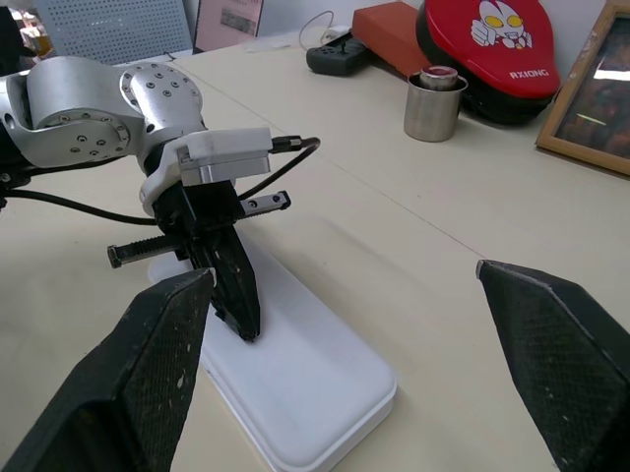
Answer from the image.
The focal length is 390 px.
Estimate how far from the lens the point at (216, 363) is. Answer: 25.4 centimetres.
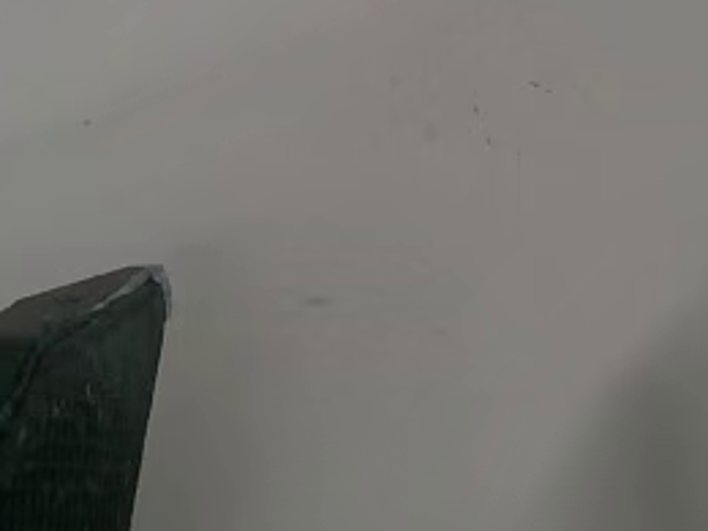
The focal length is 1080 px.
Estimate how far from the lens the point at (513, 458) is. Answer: 13.4 centimetres.
